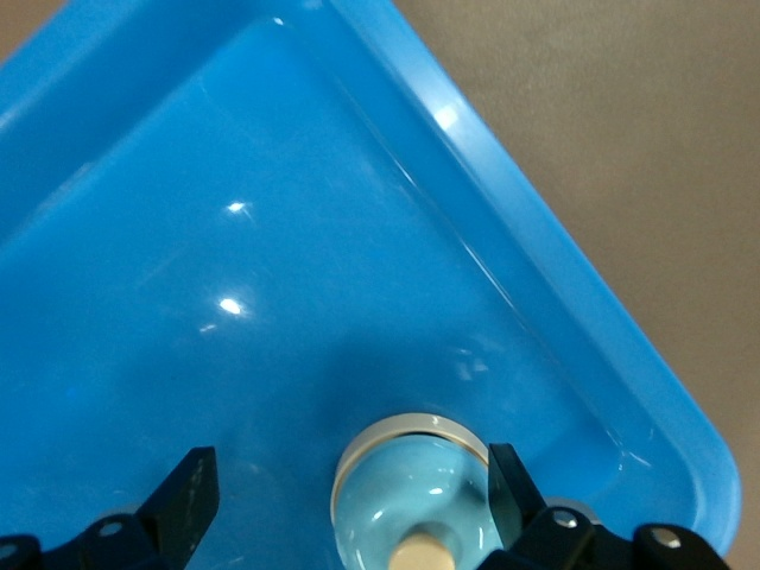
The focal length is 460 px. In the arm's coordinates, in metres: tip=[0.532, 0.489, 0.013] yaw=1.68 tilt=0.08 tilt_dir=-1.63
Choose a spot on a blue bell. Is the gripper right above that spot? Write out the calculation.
Blue bell: pixel (410, 498)
Going straight down, the gripper lands at: (353, 449)
Offset right in the image ≈ 0.020 m
Offset up in the image ≈ -0.007 m
Image right, in the arm's axes = (cos(yaw), sin(yaw)) = (cos(1.68), sin(1.68)) = (-0.109, 0.994)
Image up, in the arm's axes = (-sin(yaw), cos(yaw)) = (-0.994, -0.109)
Move = offset right × image right + offset up × image up = 0.020 × (-0.109, 0.994) + (-0.007) × (-0.994, -0.109) = (0.005, 0.021) m
Target = tip + move = (0.532, 0.489) + (0.005, 0.021) = (0.537, 0.510) m
Length of the move = √(0.005² + 0.021²) = 0.022 m
Lined up (within 0.02 m)? 0.022 ≥ 0.02, so no
